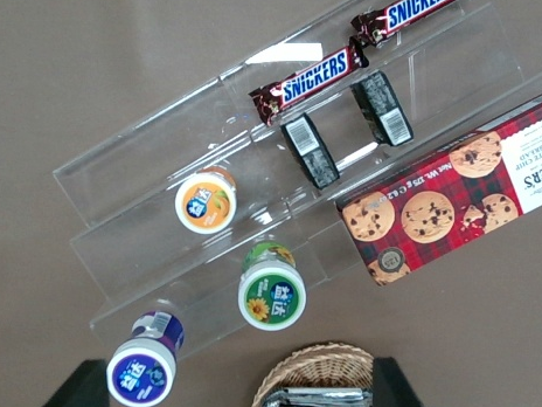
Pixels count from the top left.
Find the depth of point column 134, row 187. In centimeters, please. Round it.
Around 57 cm
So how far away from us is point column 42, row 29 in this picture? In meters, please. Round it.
Around 0.55 m
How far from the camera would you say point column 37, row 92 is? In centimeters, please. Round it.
Around 56 cm
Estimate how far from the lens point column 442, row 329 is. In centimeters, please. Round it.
Around 62 cm
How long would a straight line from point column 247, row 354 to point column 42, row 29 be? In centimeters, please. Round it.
Around 47 cm
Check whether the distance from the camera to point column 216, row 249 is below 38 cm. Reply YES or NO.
NO
